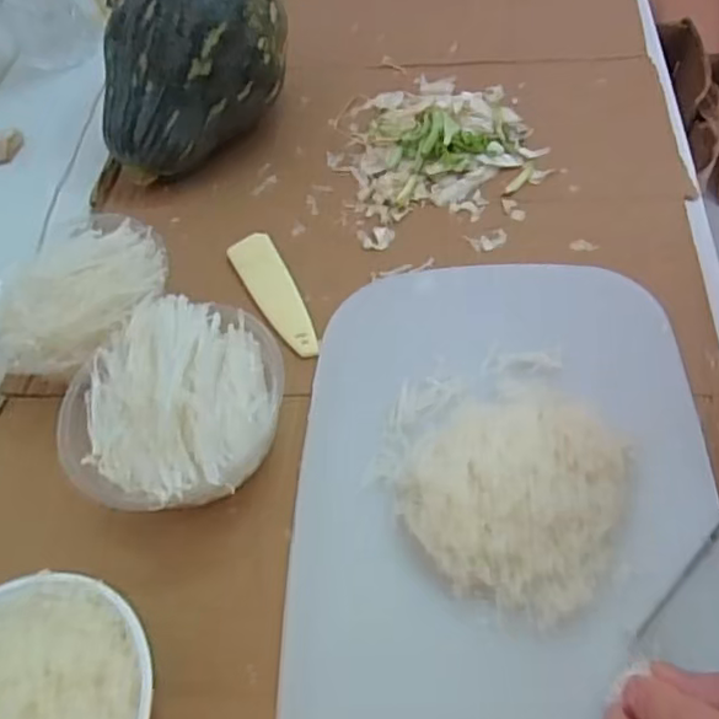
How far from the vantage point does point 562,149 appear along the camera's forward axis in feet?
1.628

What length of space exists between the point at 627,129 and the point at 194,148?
0.327m

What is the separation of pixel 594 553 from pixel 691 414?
9.8 cm

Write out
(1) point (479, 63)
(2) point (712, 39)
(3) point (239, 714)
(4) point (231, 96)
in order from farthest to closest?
(2) point (712, 39) → (1) point (479, 63) → (4) point (231, 96) → (3) point (239, 714)

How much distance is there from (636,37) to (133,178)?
1.390ft

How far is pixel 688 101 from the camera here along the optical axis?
101.3cm

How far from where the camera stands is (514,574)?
33.9cm

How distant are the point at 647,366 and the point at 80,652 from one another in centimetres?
30.5

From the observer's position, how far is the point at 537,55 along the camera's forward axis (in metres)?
0.562

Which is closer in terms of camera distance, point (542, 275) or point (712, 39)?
point (542, 275)

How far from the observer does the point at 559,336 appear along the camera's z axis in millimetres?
409

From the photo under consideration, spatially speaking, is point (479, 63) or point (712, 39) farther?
point (712, 39)

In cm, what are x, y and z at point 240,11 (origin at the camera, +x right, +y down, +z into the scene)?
(-8.1, -24.2, 47.6)

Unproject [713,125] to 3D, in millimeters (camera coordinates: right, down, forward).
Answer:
(543, -358, 986)

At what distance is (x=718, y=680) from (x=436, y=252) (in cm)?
28.2

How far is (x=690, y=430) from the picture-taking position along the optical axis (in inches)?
14.49

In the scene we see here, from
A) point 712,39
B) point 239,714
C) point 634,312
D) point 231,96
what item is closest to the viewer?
point 239,714

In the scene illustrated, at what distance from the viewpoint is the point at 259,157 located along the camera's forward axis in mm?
550

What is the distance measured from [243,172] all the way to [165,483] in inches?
10.87

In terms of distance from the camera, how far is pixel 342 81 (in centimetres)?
57.7

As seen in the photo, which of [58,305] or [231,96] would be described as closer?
[58,305]

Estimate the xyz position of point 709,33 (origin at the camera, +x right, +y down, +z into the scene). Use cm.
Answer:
(63.7, -59.2, 114.9)

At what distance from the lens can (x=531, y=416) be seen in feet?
1.213
